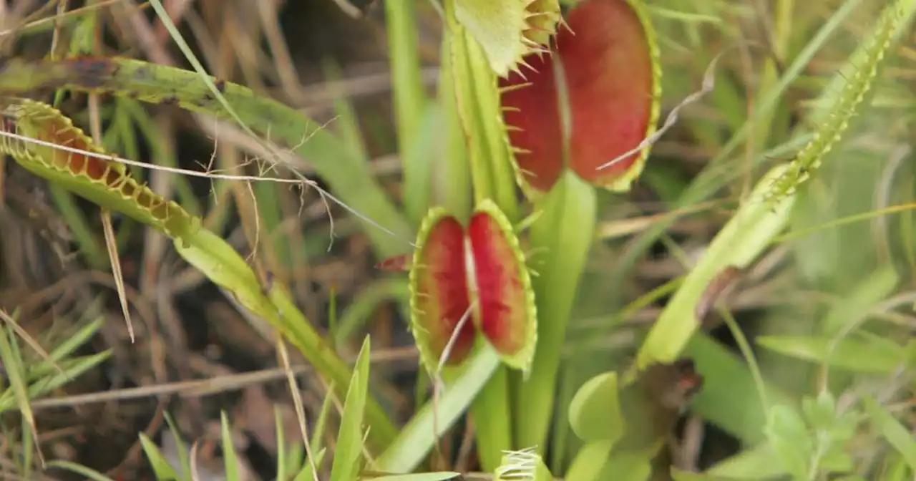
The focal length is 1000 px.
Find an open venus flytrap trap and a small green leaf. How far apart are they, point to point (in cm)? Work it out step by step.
Open venus flytrap trap: at (470, 290), depth ≈ 14.2 cm
Small green leaf: at (788, 439), depth ≈ 13.3 cm
Difference across the image ≈ 4.6 cm
Depth difference = 14.2 - 13.3 = 0.9 cm
Straight-line distance = sqrt(difference across the image^2 + depth difference^2) = sqrt(4.6^2 + 0.9^2) = 4.7 cm
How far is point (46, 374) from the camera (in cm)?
15.8
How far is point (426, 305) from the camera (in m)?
0.140
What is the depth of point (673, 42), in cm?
15.7
